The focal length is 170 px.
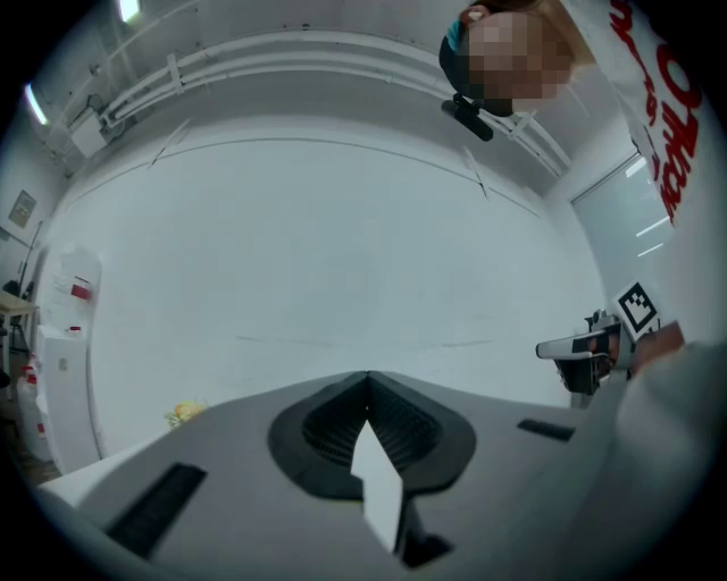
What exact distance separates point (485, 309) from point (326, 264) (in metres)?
0.688

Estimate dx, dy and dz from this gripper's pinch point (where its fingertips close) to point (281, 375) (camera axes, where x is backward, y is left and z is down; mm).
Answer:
(-342, 256, 201)

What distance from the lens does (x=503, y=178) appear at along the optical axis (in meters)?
1.150

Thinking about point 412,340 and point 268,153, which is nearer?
point 412,340

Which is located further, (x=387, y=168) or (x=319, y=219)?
(x=387, y=168)

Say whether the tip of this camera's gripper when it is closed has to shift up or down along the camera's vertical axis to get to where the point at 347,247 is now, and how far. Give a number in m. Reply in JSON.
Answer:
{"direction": "up", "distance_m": 0.205}

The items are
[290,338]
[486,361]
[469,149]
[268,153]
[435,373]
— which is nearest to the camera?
[290,338]

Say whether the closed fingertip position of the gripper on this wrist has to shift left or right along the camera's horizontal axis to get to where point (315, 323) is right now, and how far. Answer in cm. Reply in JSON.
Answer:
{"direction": "left", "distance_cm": 15.9}

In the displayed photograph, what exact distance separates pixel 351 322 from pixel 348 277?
0.153 metres

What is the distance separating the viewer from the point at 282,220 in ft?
1.907

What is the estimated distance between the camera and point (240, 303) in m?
0.479

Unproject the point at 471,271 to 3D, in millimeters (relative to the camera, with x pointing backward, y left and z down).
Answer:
(-696, -485, -83)

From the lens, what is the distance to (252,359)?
0.446m

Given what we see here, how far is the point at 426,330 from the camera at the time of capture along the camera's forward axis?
58.0 centimetres

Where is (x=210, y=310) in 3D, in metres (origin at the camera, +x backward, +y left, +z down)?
(-0.451, 0.504, 0.067)

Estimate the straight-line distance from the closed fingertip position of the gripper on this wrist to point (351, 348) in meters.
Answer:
0.429

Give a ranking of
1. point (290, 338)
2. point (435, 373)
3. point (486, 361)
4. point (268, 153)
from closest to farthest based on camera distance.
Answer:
point (290, 338)
point (435, 373)
point (486, 361)
point (268, 153)

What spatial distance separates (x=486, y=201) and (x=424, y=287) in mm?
836

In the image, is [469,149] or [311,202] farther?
[469,149]

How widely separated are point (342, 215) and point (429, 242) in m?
0.379

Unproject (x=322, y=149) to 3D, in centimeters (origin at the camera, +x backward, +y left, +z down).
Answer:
(-72.8, 21.9, -73.4)

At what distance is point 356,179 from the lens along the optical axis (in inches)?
27.70

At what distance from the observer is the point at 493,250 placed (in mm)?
771

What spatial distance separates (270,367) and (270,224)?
1.629ft

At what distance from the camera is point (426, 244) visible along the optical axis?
0.680 metres

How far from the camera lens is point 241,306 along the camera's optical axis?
0.478m

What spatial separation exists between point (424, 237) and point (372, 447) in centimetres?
80.5
